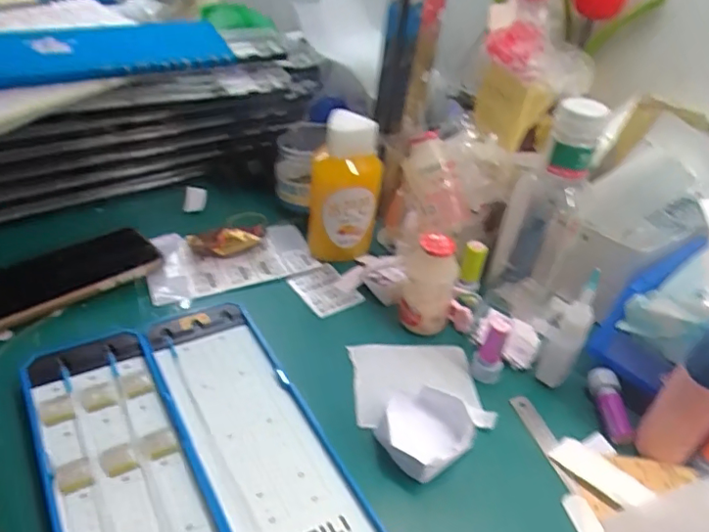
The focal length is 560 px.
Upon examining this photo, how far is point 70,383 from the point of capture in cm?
42.4

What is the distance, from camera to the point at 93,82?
524mm

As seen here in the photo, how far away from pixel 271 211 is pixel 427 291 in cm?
23.7

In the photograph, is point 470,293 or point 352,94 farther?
point 352,94

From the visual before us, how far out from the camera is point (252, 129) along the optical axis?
68.6 cm

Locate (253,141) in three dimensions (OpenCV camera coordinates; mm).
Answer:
(-126, -156, 702)

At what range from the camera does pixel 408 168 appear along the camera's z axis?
0.556 m

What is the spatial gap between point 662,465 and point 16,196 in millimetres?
615

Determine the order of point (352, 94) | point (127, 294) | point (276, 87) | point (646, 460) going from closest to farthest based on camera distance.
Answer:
1. point (646, 460)
2. point (127, 294)
3. point (276, 87)
4. point (352, 94)

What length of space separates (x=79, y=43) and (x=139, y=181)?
168mm

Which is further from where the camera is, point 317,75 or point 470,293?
point 317,75

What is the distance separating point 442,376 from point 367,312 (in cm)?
9.1

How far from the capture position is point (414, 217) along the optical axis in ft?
1.867

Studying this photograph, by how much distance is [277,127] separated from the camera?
70.1 centimetres

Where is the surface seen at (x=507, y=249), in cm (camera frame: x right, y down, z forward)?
(15.5, -1.6, 57.0)

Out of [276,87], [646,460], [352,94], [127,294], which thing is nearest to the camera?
[646,460]

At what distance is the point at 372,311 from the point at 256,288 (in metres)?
0.115

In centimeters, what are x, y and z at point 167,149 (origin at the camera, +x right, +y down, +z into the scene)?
(-21.3, -13.4, 64.4)

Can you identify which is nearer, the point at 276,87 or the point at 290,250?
the point at 290,250

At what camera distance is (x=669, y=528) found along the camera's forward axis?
0.358m

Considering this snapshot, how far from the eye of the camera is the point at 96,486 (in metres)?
0.366

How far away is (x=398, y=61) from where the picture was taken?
0.632 meters

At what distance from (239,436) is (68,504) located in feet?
0.375
